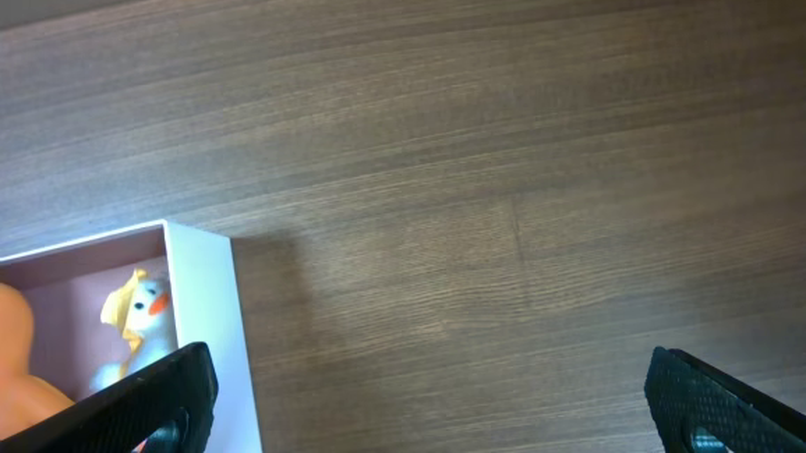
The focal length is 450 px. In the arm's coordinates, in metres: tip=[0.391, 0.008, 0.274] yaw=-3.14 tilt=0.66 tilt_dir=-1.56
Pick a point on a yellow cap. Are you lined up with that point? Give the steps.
Yellow cap: at (115, 303)
Where the gripper would land if it went straight down: (445, 323)
Offset right in the picture: about -0.252 m
Offset up in the picture: about 0.012 m
Picture right, in the arm's axes = (cos(yaw), sin(yaw)) = (cos(-3.14), sin(-3.14)) = (-1.000, -0.002)
Picture up, in the arm's axes = (-sin(yaw), cos(yaw)) = (0.002, -1.000)
Move = offset right * picture right + offset up * picture up = -0.252 * (-1.000, -0.002) + 0.012 * (0.002, -1.000) = (0.252, -0.011) m
Goal = tip + move = (0.391, 0.008) + (0.252, -0.011) = (0.643, -0.003) m
Length of the move = sqrt(0.252^2 + (-0.011)^2) = 0.252 m
Lined up (within 0.02 m)? 0.252 >= 0.02, so no
